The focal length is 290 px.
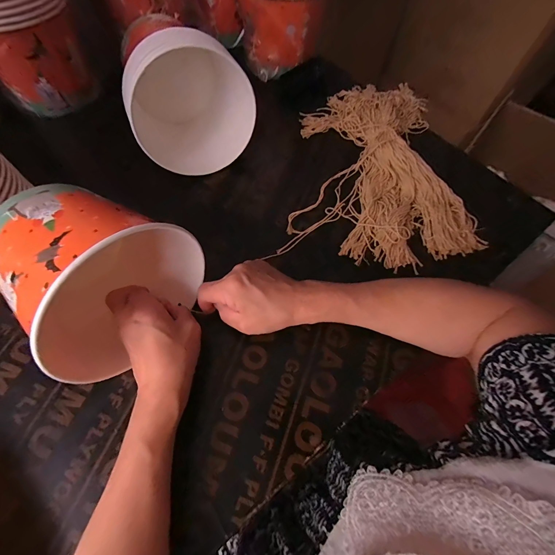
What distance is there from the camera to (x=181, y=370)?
0.270 m

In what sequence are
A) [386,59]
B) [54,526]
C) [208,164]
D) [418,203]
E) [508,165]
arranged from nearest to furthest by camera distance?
[54,526], [418,203], [208,164], [508,165], [386,59]

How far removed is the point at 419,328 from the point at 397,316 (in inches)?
1.06

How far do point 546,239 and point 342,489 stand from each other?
606mm

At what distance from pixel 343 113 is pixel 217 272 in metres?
0.366

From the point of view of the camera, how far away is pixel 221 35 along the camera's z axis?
2.013 ft

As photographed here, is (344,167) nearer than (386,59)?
Yes

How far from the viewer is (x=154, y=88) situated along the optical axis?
45.5cm

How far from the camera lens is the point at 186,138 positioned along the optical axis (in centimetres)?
53.2

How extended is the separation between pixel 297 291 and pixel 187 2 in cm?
59.4

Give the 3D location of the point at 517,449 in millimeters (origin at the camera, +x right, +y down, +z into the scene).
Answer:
(182, 131, 219)

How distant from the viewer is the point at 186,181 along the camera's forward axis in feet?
1.422

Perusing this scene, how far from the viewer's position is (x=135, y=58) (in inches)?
13.66

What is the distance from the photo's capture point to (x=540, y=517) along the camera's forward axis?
6.56 inches

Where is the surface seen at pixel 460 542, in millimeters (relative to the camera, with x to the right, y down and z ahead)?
(117, 169, 184)

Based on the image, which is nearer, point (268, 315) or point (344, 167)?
point (268, 315)

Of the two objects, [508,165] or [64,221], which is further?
[508,165]

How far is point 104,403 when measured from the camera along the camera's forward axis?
30.2cm

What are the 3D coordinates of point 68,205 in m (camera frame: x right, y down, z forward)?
(-0.182, -0.063, 0.251)

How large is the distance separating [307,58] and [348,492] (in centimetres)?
68.6

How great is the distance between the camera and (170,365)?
0.876 ft

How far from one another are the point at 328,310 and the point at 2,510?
350mm

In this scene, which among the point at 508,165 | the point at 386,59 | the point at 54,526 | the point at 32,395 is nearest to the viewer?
the point at 54,526
